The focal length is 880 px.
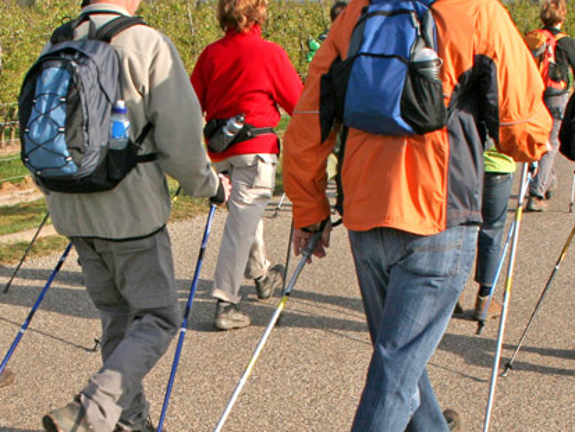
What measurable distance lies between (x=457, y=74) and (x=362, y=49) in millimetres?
323

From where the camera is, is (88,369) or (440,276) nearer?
(440,276)

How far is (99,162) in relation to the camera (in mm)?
3384

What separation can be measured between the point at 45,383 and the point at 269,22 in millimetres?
16375

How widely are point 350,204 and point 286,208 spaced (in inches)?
255

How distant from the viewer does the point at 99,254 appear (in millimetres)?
3784

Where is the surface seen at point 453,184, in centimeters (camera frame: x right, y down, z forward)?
(56, -11, 297)

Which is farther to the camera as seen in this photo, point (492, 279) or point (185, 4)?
point (185, 4)

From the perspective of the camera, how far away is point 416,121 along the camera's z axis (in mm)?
2821

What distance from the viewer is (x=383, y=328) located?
3049 mm

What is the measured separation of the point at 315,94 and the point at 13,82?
13.8 meters

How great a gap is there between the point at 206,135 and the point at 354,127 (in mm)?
2742

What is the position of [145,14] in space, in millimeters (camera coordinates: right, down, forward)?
(-3047, -4315, 18853)

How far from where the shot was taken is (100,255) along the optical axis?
3.79 meters

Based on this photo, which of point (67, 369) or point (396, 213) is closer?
point (396, 213)

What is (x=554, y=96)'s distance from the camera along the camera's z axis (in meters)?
9.05

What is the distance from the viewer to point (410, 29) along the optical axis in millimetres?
2847

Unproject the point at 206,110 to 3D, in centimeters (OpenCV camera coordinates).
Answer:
(-53, -68, 573)

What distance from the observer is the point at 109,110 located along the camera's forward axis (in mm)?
3402

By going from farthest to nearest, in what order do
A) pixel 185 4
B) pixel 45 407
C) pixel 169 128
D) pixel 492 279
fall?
pixel 185 4
pixel 492 279
pixel 45 407
pixel 169 128

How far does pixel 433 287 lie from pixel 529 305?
3.48 m

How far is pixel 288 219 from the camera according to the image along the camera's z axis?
8.92m

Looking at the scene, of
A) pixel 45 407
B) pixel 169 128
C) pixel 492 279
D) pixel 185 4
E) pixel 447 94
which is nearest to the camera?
pixel 447 94
